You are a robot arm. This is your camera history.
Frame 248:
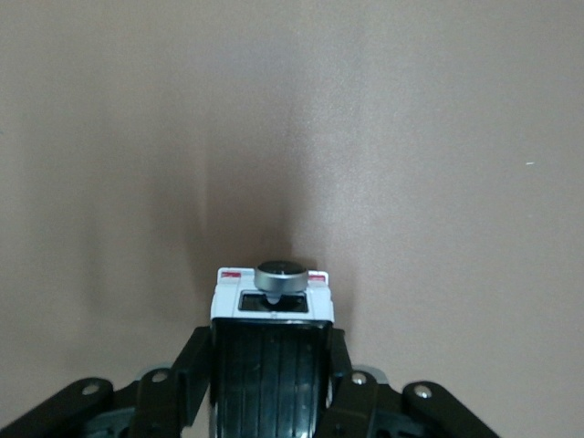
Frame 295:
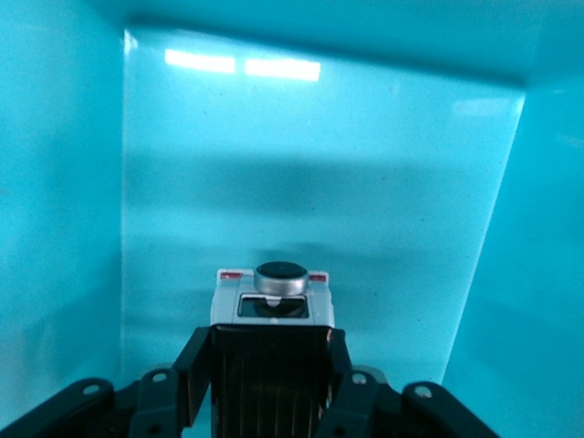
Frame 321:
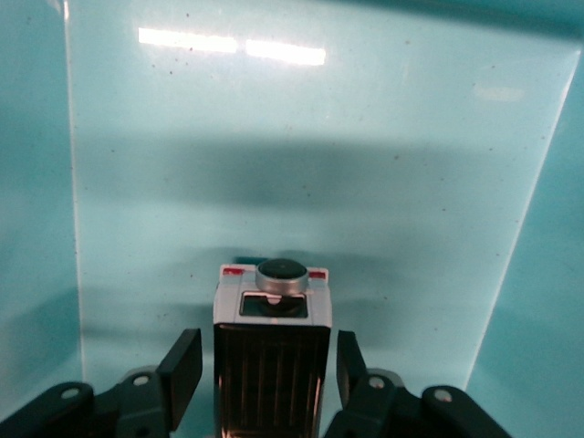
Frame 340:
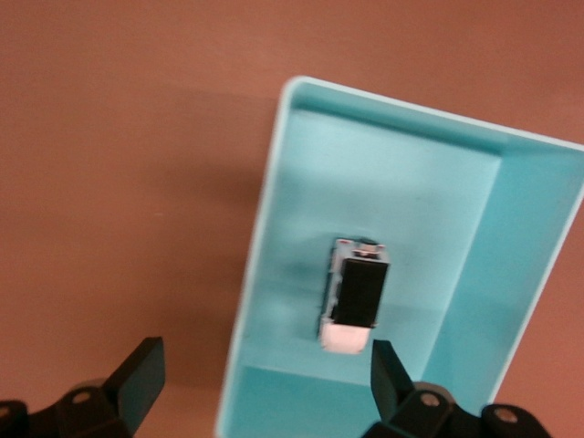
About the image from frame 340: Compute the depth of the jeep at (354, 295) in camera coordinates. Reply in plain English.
Estimated at 33.6 centimeters.
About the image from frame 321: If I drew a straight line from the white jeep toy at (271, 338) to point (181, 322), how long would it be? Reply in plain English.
Straight line: 7.4 centimeters.
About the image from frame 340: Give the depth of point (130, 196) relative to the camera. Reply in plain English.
It's roughly 35.8 centimeters from the lens.
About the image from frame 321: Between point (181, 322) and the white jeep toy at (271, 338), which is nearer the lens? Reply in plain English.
The white jeep toy at (271, 338) is nearer the lens.
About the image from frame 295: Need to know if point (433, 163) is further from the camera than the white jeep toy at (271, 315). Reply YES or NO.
YES
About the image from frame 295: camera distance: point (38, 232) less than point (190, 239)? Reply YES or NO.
YES
